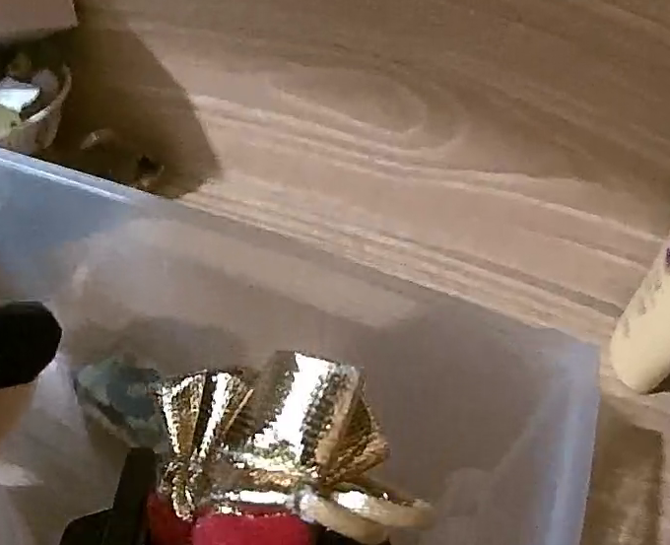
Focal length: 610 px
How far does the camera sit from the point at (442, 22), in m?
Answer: 0.217 meters
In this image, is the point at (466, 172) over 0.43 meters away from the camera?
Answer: No
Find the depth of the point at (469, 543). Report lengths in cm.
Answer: 15.6 centimeters
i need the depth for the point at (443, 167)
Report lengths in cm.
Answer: 25.5 centimeters
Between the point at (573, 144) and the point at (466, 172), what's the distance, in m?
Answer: 0.048 meters
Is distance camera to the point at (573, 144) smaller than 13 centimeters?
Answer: No
